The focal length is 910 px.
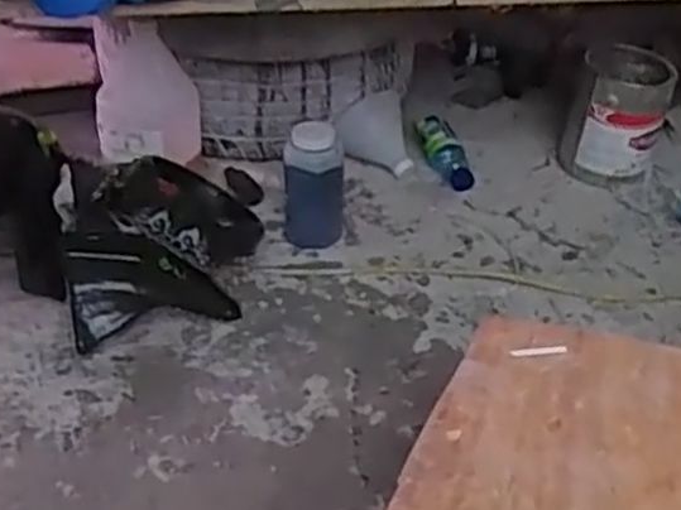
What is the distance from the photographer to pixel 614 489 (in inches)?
30.19

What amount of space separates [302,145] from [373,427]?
0.453 metres

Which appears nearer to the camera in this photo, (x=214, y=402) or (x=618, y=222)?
(x=214, y=402)

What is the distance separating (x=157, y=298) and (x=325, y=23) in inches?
18.14

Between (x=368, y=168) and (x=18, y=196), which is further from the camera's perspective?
(x=368, y=168)

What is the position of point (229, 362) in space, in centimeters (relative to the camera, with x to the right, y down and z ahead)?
(-15.0, 14.6, 124.1)

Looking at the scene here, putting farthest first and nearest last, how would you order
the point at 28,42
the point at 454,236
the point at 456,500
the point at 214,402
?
the point at 28,42
the point at 454,236
the point at 214,402
the point at 456,500

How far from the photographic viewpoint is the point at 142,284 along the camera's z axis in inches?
49.07

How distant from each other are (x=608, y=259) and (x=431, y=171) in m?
0.363

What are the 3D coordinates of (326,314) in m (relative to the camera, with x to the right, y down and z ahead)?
(-0.020, 0.088, 1.332)

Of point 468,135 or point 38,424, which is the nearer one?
point 38,424

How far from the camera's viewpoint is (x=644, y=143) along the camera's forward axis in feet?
5.358

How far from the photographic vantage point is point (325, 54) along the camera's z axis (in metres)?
1.486

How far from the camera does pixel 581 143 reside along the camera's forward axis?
5.313ft

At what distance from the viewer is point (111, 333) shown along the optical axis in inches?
48.76

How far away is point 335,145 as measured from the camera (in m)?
1.391

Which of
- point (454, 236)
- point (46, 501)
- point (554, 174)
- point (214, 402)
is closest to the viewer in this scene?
point (46, 501)

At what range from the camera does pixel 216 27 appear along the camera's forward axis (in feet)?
4.267

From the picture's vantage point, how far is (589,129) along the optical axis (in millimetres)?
1613

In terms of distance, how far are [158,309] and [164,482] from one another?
0.918ft

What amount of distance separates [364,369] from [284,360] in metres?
0.110

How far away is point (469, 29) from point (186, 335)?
0.981 m

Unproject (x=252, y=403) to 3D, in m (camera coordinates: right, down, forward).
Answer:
(-0.114, 0.191, 1.176)
